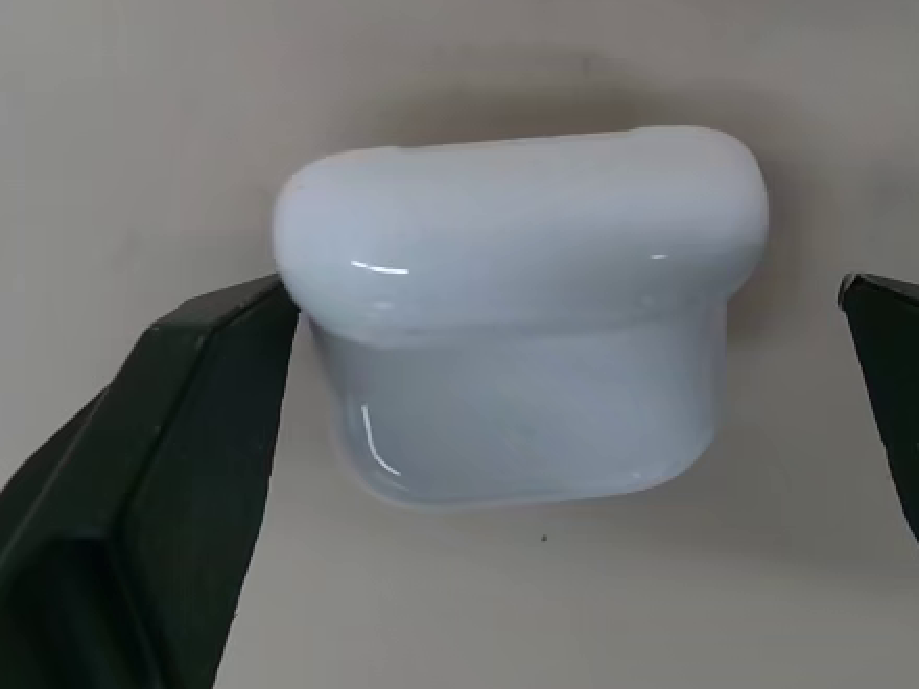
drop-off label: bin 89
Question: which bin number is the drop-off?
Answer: bin 89

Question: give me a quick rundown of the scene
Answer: A shiny white rounded case, like an earbud case, sits on a plain pale surface. Dark gripper fingers come in from the left and right edges, with the left one right up against it. There's a tiny dark speck on the surface below it.

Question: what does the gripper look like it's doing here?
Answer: It looks to be lining up its open jaws around a small item, either to pick it up or just after letting it go.

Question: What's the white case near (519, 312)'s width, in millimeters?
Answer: 45 mm

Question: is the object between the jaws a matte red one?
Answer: no, it's glossy white

